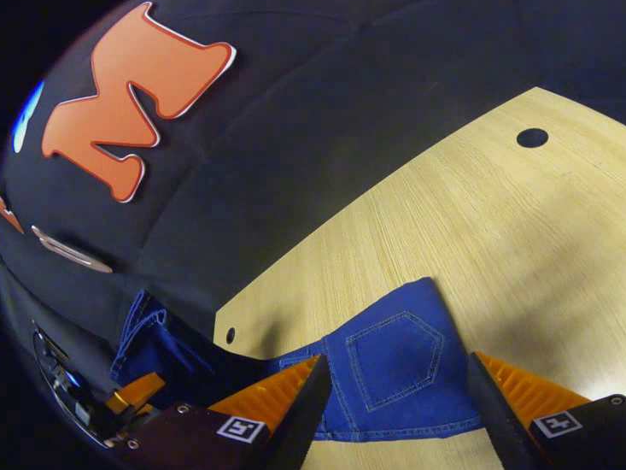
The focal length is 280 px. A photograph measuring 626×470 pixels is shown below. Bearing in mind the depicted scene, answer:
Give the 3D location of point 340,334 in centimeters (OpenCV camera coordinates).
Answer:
(3.2, 15.4, 35.1)

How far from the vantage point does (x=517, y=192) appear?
10.98 inches

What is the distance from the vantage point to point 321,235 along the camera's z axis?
58.6 cm

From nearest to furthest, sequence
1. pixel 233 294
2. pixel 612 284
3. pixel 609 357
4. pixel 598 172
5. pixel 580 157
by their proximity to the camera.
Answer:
pixel 609 357, pixel 612 284, pixel 598 172, pixel 580 157, pixel 233 294

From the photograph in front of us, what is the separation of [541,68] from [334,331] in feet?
2.217

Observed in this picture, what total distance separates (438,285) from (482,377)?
220 mm

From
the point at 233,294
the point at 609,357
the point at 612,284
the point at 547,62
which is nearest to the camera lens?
the point at 609,357

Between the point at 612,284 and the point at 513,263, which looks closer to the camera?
the point at 612,284

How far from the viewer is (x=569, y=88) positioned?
0.953ft

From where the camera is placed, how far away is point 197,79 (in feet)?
0.979

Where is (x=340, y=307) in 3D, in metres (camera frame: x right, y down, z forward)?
(0.040, 0.131, 0.422)

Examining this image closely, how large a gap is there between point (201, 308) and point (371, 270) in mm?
629

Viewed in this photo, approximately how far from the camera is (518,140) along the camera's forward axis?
1.041 feet

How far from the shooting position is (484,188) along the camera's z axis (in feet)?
1.068

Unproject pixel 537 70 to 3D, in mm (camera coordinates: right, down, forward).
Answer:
(399, -392, 302)

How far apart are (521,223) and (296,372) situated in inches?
11.90

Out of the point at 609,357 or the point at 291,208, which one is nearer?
the point at 609,357

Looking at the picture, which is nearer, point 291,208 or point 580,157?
point 580,157

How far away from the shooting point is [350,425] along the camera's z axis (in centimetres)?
25.8

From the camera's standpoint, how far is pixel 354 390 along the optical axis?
0.281 meters

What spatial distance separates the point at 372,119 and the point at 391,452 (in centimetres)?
53.6

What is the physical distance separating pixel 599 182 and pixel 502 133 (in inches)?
8.35

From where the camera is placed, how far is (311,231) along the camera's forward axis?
61.3 centimetres
